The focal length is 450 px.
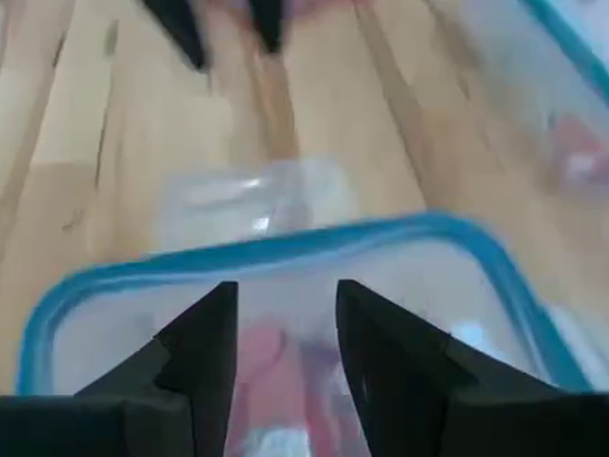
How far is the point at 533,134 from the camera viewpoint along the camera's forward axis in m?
0.318

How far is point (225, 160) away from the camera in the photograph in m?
0.283

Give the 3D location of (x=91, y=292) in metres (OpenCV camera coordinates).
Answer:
(-0.112, 0.033, 0.223)

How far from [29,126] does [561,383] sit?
1.128ft

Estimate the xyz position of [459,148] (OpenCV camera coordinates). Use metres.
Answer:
(0.098, -0.052, 0.305)

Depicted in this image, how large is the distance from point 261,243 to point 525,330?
13.8cm

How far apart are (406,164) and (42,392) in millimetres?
239

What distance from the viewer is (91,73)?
12.76 inches

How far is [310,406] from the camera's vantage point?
0.203 metres

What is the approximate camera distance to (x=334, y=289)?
0.781 ft

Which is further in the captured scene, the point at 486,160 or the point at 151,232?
the point at 486,160

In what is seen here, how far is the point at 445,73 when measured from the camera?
351 millimetres

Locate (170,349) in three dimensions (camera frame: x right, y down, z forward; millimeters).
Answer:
(-21, 19, 68)

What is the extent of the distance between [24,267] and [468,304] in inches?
9.30

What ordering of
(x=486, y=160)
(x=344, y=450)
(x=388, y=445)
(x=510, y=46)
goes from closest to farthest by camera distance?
(x=388, y=445) → (x=344, y=450) → (x=486, y=160) → (x=510, y=46)

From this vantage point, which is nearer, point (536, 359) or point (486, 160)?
point (536, 359)

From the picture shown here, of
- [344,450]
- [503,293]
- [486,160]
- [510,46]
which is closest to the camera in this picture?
[344,450]

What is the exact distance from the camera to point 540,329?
23.6cm

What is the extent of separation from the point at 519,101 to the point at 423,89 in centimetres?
6.7

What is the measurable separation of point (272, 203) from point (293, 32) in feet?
0.593

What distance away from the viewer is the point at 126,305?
221 mm

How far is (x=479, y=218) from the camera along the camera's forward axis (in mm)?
273
